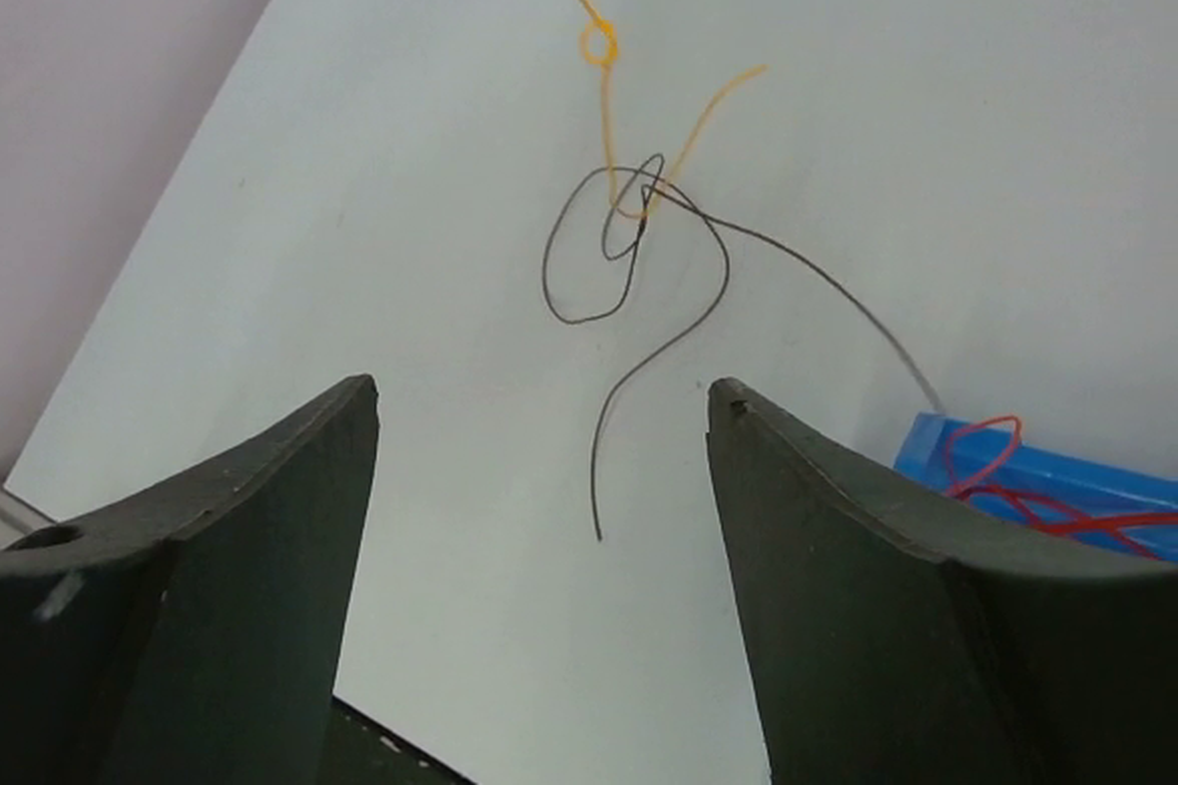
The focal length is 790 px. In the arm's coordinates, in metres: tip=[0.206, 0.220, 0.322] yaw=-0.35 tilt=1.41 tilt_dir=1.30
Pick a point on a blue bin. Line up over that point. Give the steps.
Blue bin: pixel (1100, 489)
Going straight down, the gripper lands at: (812, 607)
Error right in the picture ≈ 0.127 m
Error up in the picture ≈ 0.030 m
Picture right, in the arm's axes = (cos(yaw), sin(yaw)) = (cos(-0.35), sin(-0.35)) = (0.939, -0.343)
Picture up, in the arm's axes = (-sin(yaw), cos(yaw)) = (0.343, 0.939)
Move = error right · picture right + error up · picture up = 0.127 · (0.939, -0.343) + 0.030 · (0.343, 0.939) = (0.130, -0.015) m
Goal = tip + move = (0.206, 0.220) + (0.130, -0.015) = (0.336, 0.205) m
Distance to move = √(0.130² + (-0.015)²) = 0.131 m
Lined up before moving (within 0.02 m)? 0.131 ≥ 0.02, so no
